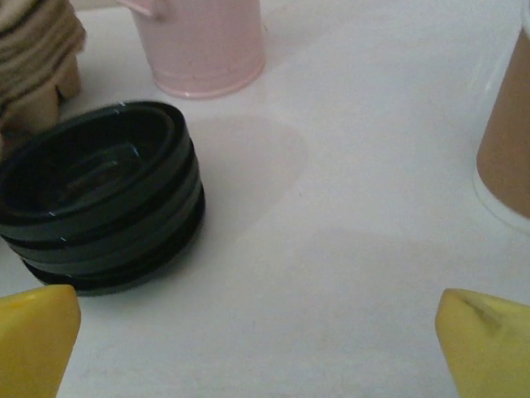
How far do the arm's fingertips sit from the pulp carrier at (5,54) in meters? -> Roughly 0.19 meters
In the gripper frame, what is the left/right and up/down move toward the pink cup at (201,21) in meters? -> Left 0.03 meters, up 0.06 meters
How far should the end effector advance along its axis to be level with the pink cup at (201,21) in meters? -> Roughly 0.17 meters
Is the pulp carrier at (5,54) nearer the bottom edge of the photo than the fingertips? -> No
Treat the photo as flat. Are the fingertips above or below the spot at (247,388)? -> Above
